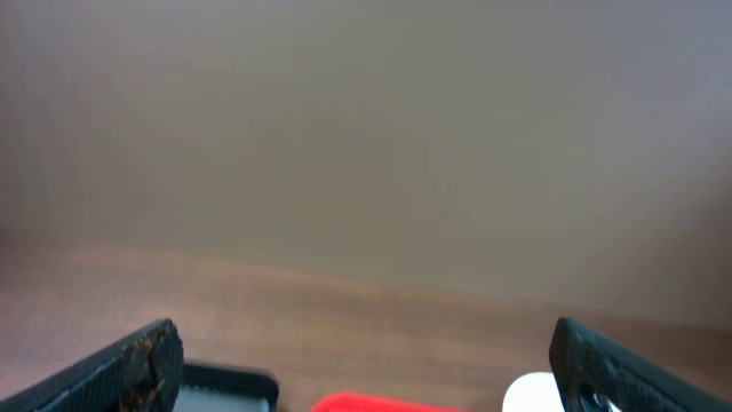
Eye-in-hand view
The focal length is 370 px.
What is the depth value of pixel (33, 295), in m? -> 0.515 m.
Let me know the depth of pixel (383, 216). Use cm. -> 66.4 cm.
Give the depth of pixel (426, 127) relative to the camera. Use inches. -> 23.8 in.
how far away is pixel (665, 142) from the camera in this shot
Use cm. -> 64.1 cm.
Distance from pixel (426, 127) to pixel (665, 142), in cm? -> 42.6 cm.
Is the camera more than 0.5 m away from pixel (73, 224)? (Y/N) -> Y.
